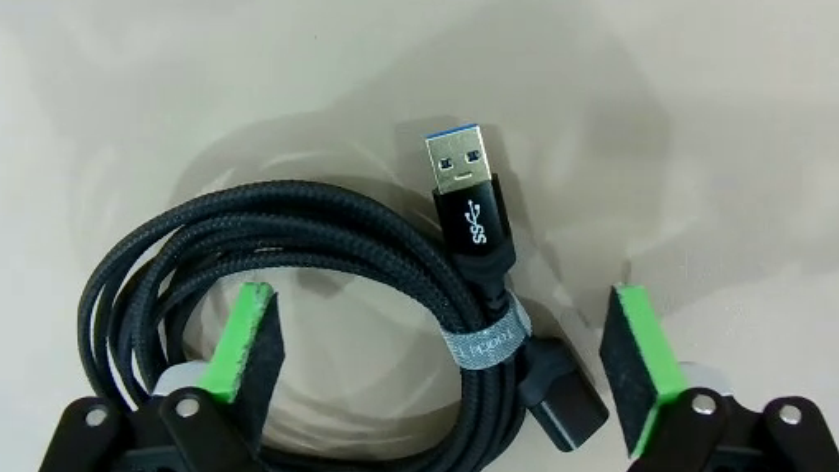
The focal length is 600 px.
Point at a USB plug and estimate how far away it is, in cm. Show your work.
Pixel: (462, 167)
Edges: (442, 227), (504, 212)
Apparent span = √((504 − 442)² + (227 − 212)²) = 64 px
True span ≈ 1.4 cm
Distance = focal length × true span ÷ apparent span = 600 × 1.4 ÷ 64 = 13.1 cm
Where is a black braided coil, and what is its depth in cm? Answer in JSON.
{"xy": [307, 238], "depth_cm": 13.4}
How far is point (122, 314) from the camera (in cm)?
15.1
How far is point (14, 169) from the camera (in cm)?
16.2
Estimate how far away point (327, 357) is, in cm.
16.7
